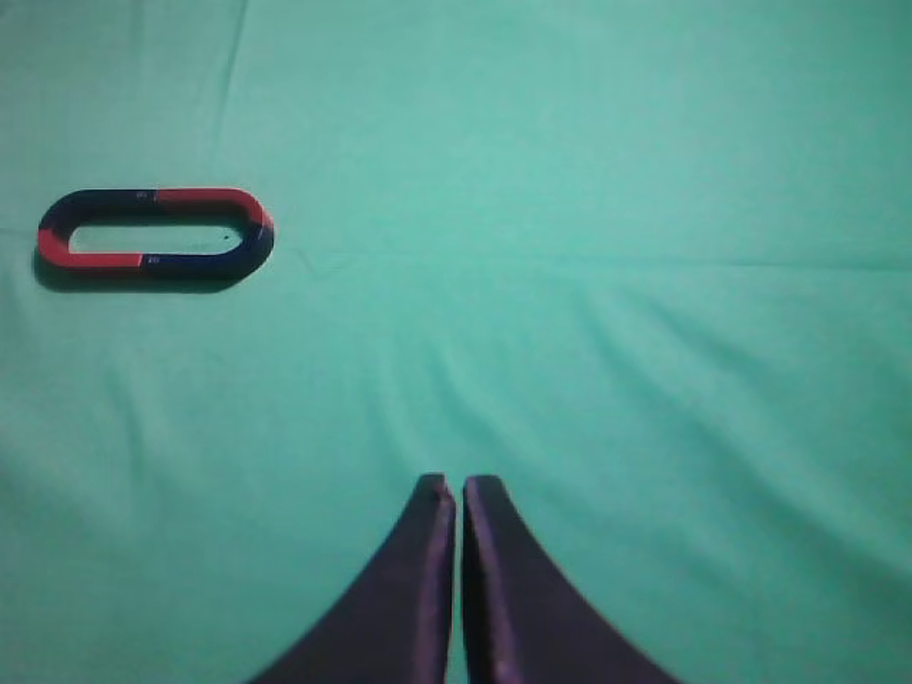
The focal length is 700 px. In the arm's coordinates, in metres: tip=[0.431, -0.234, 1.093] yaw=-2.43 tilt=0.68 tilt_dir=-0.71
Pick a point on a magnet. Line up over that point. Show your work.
Magnet: pixel (214, 261)
Where the gripper would land: (505, 481)
Offset right in the picture ≈ -0.193 m
Offset up in the picture ≈ 0.148 m
Picture right, in the arm's axes = (cos(yaw), sin(yaw)) = (cos(-2.43), sin(-2.43)) = (-0.757, -0.653)
Picture up, in the arm's axes = (-sin(yaw), cos(yaw)) = (0.653, -0.757)
Move = offset right × picture right + offset up × picture up = -0.193 × (-0.757, -0.653) + 0.148 × (0.653, -0.757) = (0.243, 0.014) m
Goal = tip + move = (0.431, -0.234) + (0.243, 0.014) = (0.674, -0.220) m
Distance to move = √(0.243² + 0.014²) = 0.243 m
Already lined up (within 0.02 m)? 0.243 ≥ 0.02, so no
